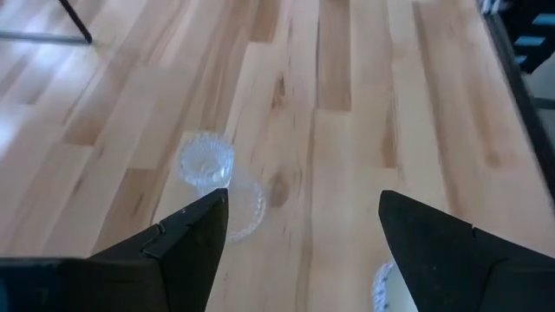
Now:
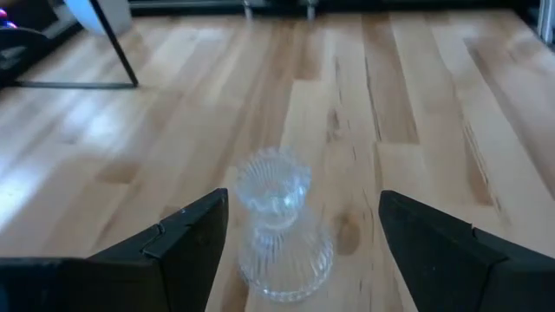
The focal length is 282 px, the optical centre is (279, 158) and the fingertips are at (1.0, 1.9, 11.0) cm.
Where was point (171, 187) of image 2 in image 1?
[131, 150]
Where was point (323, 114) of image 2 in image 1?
[272, 81]
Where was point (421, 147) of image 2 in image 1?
[350, 115]
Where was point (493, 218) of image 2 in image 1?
[394, 178]
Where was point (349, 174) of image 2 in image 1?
[287, 139]
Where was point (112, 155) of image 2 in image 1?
[73, 117]
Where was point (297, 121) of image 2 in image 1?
[247, 87]
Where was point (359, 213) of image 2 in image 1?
[291, 173]
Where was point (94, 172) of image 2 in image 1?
[58, 133]
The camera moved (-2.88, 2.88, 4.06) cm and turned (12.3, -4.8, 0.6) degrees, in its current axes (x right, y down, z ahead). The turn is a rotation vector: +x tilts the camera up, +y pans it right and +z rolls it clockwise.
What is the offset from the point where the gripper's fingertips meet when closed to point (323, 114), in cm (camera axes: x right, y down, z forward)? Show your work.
In image 1: (272, 81)
Lens distortion: small
Without the rotation = (272, 81) rotated by (-12.3, 4.8, -0.6) degrees = (295, 143)
Disparity in y = 143 − 114 = 29 px
Pixels from centre = 143 − 158 = -15 px
Depth = (focal length × move down − pixels from centre × move ahead) ÷ disparity = (282 × 2.88 − (-15) × 4.06) ÷ 29 = (812.16 − (-60.9)) ÷ 29 = 873.06 ÷ 29 = 30.1 cm
Right of the camera = (x − centre x) × depth ÷ focal length = (323 − 279) × 30.1 ÷ 282 = 4.7 cm
Down from the camera = (y − centre y) × depth ÷ focal length = (114 − 158) × 30.1 ÷ 282 = -4.7 cm
From the fingertips = (right, down, depth) − fingertips = (4.7, -4.7, 30.1) − (1.0, 1.9, 11.0) = (3.7, -6.6, 19.1) cm
Is that point where the fingertips would close? no
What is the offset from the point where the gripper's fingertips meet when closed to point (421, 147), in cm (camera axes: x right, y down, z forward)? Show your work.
In image 1: (350, 115)
Lens distortion: small
Without the rotation = (350, 115) rotated by (-12.3, 4.8, -0.6) degrees = (375, 175)
Disparity in x = 375 − 421 = -46 px
Pixels from centre = 375 − 279 = 96 px
Depth = (focal length × move right − pixels from centre × move ahead) ÷ disparity = (282 × (-2.88) − 96 × 4.06) ÷ (-46) = (-812.16 − 389.76) ÷ (-46) = -1201.92 ÷ (-46) = 26.1 cm
Right of the camera = (x − centre x) × depth ÷ focal length = (421 − 279) × 26.1 ÷ 282 = 13.1 cm
Down from the camera = (y − centre y) × depth ÷ focal length = (147 − 158) × 26.1 ÷ 282 = -1.0 cm
From the fingertips = (right, down, depth) − fingertips = (13.1, -1.0, 26.1) − (1.0, 1.9, 11.0) = (12.1, -2.9, 15.1) cm
Is that point where the fingertips would close? no
